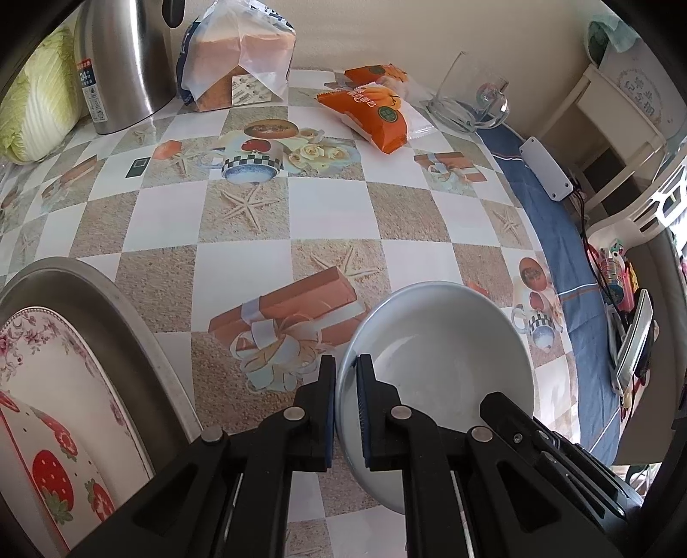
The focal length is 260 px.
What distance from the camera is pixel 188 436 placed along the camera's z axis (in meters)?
0.072

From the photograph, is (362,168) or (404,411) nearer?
(404,411)

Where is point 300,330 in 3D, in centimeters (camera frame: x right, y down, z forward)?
(-2.5, 2.1, 15.7)

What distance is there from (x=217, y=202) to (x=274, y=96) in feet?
0.533

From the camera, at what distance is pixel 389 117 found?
0.687ft

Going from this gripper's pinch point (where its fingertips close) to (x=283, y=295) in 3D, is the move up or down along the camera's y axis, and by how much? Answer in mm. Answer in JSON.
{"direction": "up", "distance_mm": 34}

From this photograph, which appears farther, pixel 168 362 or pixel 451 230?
pixel 451 230

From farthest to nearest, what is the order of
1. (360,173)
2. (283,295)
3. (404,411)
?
(360,173), (283,295), (404,411)

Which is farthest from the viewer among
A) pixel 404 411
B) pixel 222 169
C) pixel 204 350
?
pixel 222 169

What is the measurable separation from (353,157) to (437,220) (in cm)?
9.7

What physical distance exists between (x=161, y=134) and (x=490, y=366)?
1.149 feet

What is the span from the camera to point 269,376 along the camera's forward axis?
0.143 metres

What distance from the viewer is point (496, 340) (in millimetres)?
132

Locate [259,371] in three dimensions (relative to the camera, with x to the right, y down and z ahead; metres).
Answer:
(-0.048, 0.044, 0.142)

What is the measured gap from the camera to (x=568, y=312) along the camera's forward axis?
0.227 meters

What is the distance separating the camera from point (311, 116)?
0.235 m

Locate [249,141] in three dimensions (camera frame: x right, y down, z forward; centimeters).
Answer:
(-8.6, -14.2, 20.2)

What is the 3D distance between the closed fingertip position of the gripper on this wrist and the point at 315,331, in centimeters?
3.5

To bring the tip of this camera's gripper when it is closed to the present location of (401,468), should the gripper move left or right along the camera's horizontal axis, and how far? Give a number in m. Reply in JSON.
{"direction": "right", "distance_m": 0.018}

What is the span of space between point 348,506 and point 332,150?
282mm

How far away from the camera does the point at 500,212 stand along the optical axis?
0.249 meters

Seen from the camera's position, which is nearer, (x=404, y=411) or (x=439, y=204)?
(x=404, y=411)

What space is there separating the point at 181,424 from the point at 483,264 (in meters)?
0.242

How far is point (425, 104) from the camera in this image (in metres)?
0.302

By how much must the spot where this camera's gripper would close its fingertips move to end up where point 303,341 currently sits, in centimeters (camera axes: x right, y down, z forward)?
(-2.3, -0.7, 2.4)

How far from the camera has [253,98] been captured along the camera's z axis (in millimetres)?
219
